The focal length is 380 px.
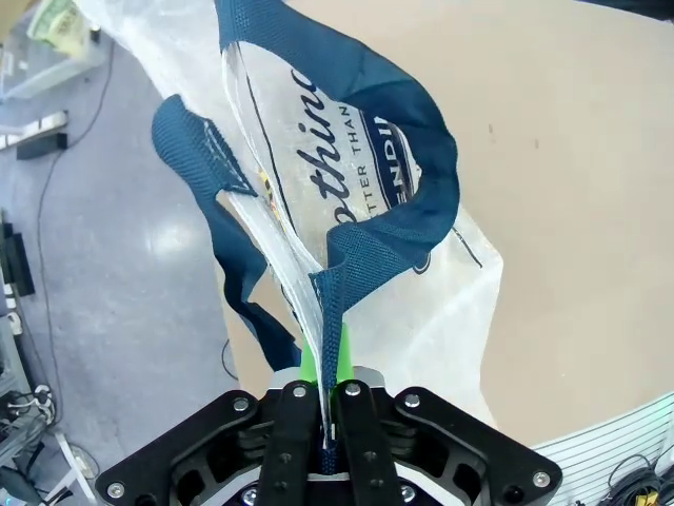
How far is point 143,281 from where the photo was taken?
1.343 m

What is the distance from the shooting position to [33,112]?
1212 mm

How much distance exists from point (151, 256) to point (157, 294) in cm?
14.8

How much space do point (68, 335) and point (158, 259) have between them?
65.1cm

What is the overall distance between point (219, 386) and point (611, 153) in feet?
4.820

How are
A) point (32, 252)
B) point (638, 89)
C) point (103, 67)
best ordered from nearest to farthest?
1. point (638, 89)
2. point (103, 67)
3. point (32, 252)

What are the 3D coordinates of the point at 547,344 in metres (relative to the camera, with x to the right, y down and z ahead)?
(0.262, 0.107, 0.416)

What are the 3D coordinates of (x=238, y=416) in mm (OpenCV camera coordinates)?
(-27, 44, 97)

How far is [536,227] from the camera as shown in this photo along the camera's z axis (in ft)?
1.281

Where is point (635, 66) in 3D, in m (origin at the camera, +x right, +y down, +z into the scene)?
(0.398, -0.254, 0.346)

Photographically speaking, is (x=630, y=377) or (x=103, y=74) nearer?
(x=630, y=377)

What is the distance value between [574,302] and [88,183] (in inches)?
62.19

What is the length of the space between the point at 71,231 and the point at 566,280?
165.5 centimetres

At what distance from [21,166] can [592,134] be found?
1.959m

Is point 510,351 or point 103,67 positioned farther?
point 103,67

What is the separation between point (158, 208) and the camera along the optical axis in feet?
4.218

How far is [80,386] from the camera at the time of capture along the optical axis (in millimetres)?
1459

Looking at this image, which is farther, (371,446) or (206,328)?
(206,328)

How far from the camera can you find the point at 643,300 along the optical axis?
15.86 inches

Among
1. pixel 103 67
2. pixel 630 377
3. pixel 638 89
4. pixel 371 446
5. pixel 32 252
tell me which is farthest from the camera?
pixel 32 252

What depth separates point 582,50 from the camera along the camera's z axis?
348mm

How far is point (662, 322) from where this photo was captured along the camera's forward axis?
40.8 cm

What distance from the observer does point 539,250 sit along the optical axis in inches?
15.55
